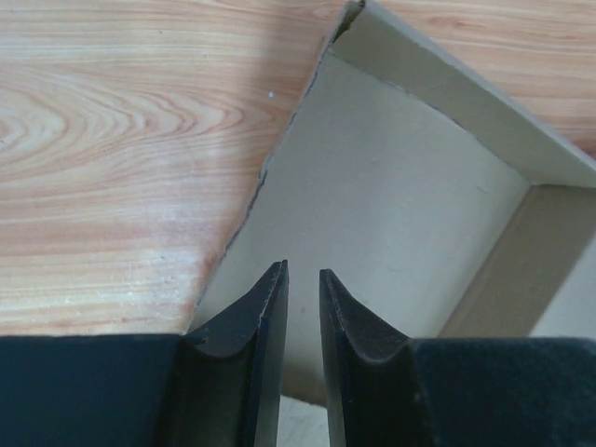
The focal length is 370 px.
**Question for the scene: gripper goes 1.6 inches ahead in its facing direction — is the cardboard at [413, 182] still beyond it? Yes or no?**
Yes

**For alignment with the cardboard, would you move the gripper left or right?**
Right

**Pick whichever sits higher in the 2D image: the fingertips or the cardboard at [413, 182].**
The cardboard at [413, 182]

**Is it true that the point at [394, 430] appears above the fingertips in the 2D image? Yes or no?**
No

